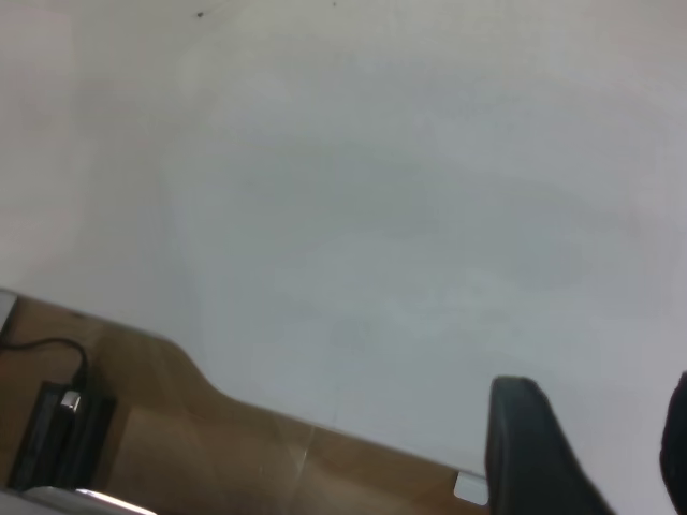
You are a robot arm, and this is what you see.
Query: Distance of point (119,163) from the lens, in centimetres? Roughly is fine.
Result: 47 cm
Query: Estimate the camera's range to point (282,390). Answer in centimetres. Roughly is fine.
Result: 41 cm
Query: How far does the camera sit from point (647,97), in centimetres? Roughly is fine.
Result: 46 cm
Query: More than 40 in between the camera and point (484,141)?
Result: no
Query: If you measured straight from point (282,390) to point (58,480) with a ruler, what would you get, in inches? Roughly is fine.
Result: 41 in
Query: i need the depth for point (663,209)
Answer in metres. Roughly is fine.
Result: 0.44 m
